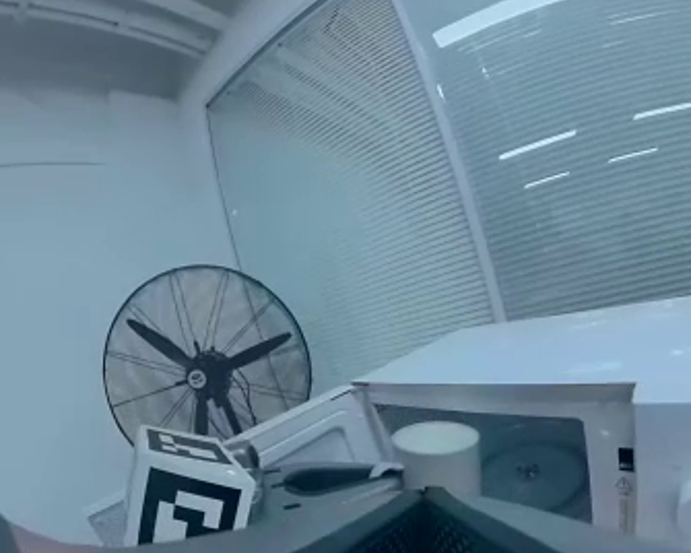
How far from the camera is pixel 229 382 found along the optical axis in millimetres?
1148

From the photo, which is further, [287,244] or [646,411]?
[287,244]

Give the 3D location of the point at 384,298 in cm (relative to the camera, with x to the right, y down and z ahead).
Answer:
(13.0, 7.1, 105.2)

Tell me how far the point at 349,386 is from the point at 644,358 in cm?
34.4

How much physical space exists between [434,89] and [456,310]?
2.266 ft

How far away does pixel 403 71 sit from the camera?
0.96 metres

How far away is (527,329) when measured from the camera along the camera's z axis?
39.6 centimetres

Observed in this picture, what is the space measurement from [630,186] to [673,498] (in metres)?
0.80

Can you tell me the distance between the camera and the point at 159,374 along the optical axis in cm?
105.2

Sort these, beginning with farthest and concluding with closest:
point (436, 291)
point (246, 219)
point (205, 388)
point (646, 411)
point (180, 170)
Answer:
point (180, 170) > point (246, 219) > point (205, 388) > point (436, 291) > point (646, 411)

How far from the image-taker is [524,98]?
0.74m

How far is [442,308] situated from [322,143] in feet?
2.44

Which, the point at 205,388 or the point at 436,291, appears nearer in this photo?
the point at 436,291

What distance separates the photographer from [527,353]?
0.29m

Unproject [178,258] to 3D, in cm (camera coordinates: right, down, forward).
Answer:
(-78.3, -9.8, 147.0)

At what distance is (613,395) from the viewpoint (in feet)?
0.50

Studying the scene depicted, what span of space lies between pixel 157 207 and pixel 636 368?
5.864 ft

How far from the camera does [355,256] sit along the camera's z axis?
1.11 m

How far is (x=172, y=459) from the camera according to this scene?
14.3 centimetres

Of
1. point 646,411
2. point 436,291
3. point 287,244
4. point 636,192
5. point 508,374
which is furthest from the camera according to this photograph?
point 287,244

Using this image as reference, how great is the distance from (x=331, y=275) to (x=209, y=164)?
929 millimetres

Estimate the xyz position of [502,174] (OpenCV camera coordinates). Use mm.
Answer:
(417, -299, 792)

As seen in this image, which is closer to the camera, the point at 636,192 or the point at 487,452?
the point at 487,452
